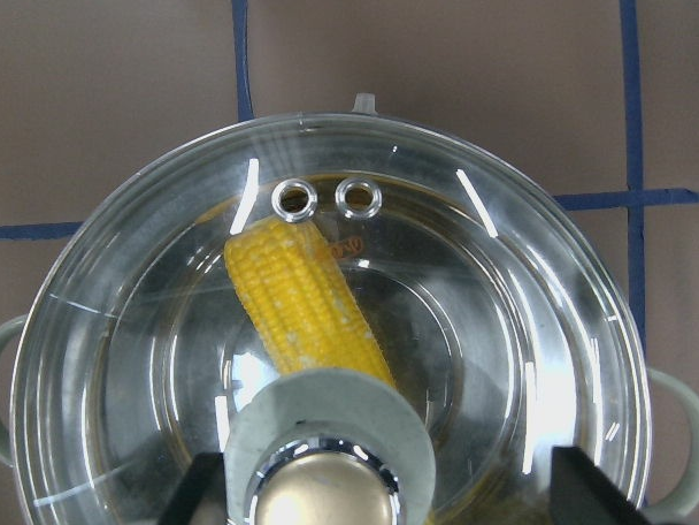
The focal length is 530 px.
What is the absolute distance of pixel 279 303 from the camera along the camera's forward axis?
0.243 meters

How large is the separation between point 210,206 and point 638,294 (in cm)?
26.7

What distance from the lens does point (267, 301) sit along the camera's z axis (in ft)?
0.801

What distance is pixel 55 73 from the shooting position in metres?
0.339

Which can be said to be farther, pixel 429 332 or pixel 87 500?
pixel 429 332

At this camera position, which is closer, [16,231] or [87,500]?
[87,500]

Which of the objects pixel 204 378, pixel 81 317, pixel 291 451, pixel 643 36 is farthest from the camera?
pixel 643 36

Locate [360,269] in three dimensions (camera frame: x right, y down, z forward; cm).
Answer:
(0.6, 0.4, 29.5)

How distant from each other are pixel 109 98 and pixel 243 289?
0.180 meters

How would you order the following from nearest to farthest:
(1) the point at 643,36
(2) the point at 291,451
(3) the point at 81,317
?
(2) the point at 291,451 → (3) the point at 81,317 → (1) the point at 643,36

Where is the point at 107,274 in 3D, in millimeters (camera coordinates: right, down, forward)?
(-96, 5, 212)

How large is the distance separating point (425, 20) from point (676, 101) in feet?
0.531

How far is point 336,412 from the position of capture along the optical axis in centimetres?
16.5

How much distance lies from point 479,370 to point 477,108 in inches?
6.27

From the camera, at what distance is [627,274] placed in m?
0.334

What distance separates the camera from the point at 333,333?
245mm

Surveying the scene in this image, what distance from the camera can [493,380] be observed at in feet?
0.945

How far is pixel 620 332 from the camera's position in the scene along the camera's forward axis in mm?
204

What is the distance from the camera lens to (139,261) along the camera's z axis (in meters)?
0.217

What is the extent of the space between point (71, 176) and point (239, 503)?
266 mm

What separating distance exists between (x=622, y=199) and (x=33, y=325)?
12.74 inches

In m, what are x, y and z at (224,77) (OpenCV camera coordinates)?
(-0.078, -0.116, 0.336)

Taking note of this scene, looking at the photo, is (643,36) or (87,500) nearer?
(87,500)
